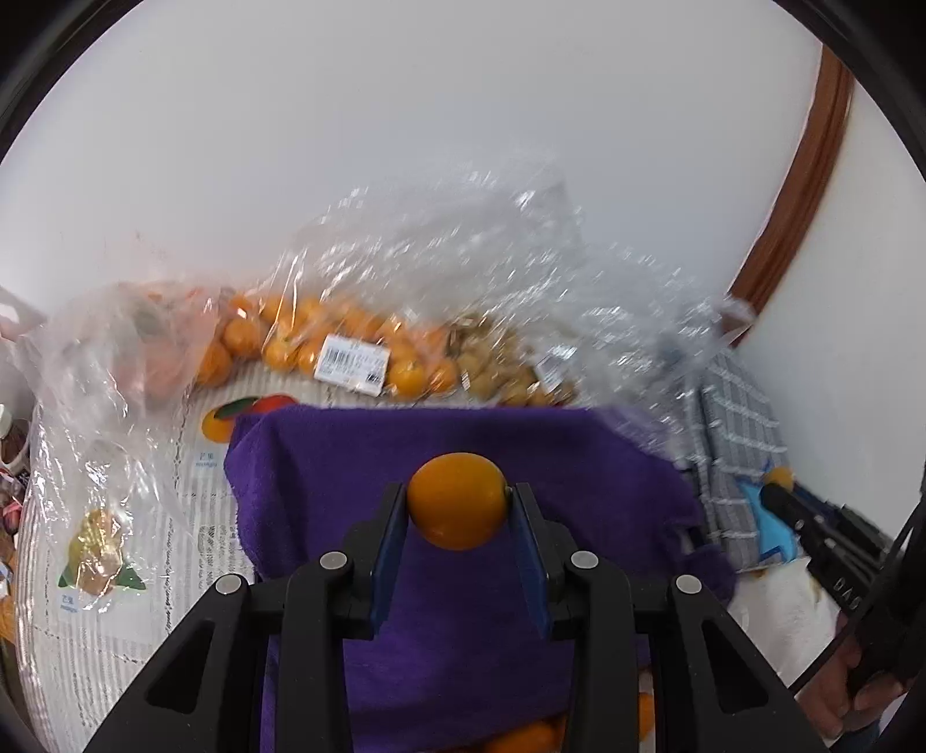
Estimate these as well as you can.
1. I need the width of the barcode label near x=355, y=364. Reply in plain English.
Just about 4.0 cm.
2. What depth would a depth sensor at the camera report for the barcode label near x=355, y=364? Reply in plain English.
Roughly 27.5 cm from the viewpoint.
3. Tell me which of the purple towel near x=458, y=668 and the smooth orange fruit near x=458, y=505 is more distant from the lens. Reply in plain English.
The purple towel sits farther back.
